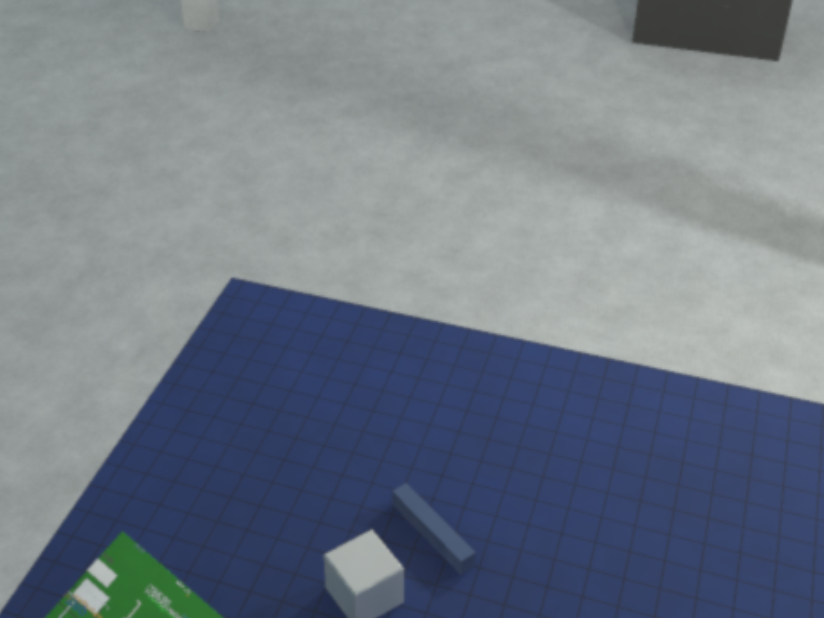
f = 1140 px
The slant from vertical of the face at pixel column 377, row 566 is 90°.
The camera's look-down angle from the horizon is 41°.
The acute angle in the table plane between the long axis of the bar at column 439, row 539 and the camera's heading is 39°.
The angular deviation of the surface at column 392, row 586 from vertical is 1°.
